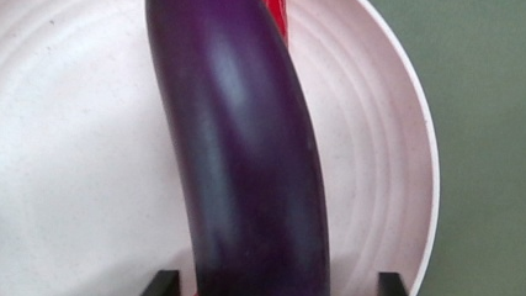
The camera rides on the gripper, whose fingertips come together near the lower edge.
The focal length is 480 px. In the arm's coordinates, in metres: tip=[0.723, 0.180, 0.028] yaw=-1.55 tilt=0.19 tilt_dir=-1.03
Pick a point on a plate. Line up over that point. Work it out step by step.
Plate: at (49, 207)
Spot straight below the gripper: (279, 292)
Offset right in the image ≈ -0.084 m
Offset up in the image ≈ 0.028 m
Image right, in the arm's axes = (cos(yaw), sin(yaw)) = (cos(-1.55), sin(-1.55)) = (0.021, -1.000)
Image up, in the arm's axes = (-sin(yaw), cos(yaw)) = (1.000, 0.021)
Move = offset right · image right + offset up · image up = -0.084 · (0.021, -1.000) + 0.028 · (1.000, 0.021) = (0.026, 0.085) m
Goal = tip + move = (0.723, 0.180) + (0.026, 0.085) = (0.749, 0.265) m
Distance to move = √(0.026² + 0.085²) = 0.089 m
Already lined up (within 0.02 m)? 0.089 ≥ 0.02, so no
